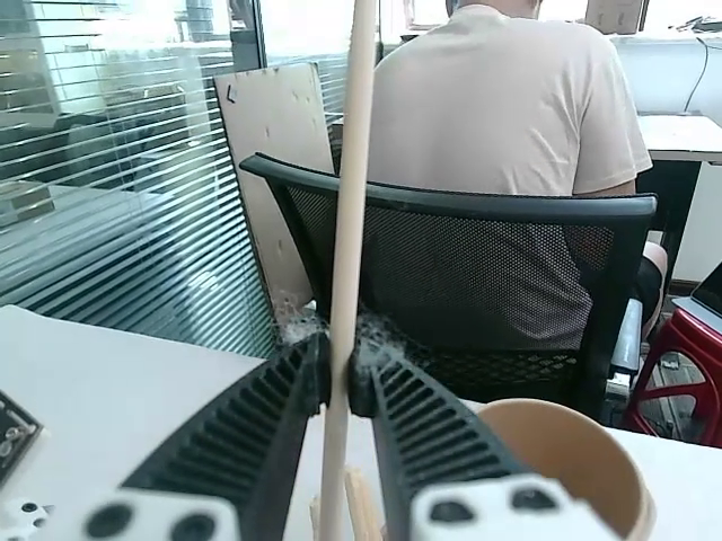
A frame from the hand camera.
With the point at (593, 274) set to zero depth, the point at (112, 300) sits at 47.0 centimetres.
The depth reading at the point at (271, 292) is 139.9 centimetres.
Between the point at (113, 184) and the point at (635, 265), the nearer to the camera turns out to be the point at (635, 265).
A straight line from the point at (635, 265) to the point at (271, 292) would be 101.4 centimetres long.
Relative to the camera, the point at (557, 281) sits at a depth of 60.5 centimetres.
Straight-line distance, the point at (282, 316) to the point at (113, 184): 58.0 centimetres.
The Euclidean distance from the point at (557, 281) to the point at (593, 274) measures 4.0 centimetres.
